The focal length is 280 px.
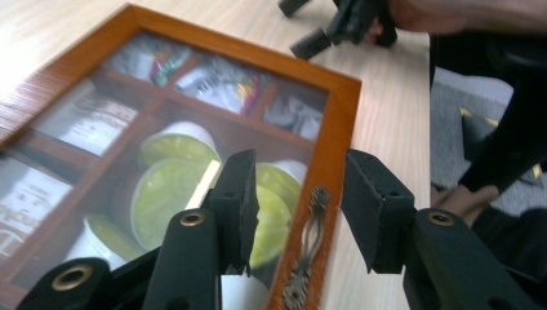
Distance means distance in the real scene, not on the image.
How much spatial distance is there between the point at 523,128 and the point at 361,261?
30.9 cm

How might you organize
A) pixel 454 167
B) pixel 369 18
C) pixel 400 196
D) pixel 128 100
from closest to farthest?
pixel 400 196
pixel 128 100
pixel 369 18
pixel 454 167

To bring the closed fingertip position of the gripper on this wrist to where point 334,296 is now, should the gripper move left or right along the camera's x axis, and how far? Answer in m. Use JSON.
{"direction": "right", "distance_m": 0.031}

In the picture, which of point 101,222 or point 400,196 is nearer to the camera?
point 400,196

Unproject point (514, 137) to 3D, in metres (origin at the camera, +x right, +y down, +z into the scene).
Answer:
(0.314, -0.023, 0.363)

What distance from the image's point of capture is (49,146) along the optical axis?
0.163 m

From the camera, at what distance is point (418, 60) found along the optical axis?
1.236 ft

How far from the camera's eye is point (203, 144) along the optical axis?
0.185 metres

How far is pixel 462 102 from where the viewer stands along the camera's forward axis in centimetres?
152.1

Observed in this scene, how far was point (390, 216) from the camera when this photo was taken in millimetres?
73

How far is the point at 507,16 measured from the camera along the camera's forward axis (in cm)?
28.0

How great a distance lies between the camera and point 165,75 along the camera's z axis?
0.688ft

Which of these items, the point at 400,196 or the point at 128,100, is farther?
the point at 128,100

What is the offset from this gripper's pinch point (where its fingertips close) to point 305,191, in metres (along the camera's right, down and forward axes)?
(0.009, 0.014, 0.053)

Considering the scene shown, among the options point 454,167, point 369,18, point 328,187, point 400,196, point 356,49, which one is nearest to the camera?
point 400,196

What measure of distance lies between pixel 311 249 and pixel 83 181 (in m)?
0.133

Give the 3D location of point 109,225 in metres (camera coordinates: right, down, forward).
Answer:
(-0.086, 0.037, 0.146)

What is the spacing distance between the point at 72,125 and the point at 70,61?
52 mm

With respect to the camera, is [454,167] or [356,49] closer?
[356,49]

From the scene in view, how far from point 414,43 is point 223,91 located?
1.068 ft

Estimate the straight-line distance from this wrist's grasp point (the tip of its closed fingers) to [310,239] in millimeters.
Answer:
51

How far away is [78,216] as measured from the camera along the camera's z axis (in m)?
0.148

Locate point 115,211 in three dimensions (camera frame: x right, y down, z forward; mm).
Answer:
(-88, 31, 155)

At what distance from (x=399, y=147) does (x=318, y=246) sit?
17.5 centimetres

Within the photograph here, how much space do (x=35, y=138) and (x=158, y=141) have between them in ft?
0.222

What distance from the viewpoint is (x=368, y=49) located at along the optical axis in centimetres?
37.0

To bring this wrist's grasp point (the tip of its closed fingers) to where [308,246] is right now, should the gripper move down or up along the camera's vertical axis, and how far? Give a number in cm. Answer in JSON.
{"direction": "down", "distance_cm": 4.0}
